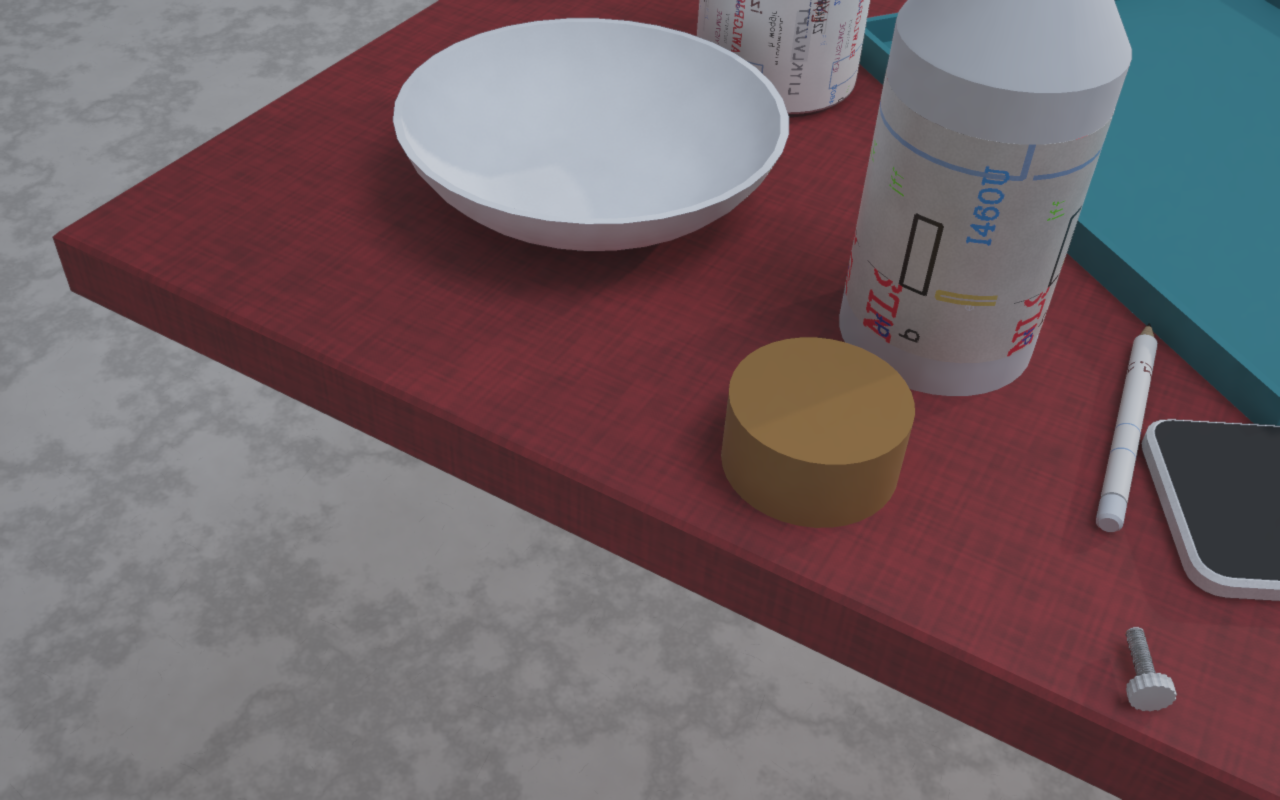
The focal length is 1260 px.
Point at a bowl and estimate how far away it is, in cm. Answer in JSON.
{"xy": [591, 131], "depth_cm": 53.3}
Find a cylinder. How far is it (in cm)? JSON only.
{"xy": [816, 431], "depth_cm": 37.1}
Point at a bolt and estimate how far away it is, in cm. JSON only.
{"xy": [1146, 680], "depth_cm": 33.1}
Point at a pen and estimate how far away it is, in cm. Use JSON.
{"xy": [1127, 433], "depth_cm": 40.5}
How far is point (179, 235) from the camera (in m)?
0.475
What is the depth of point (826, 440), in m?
0.369
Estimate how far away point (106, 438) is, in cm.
127.2
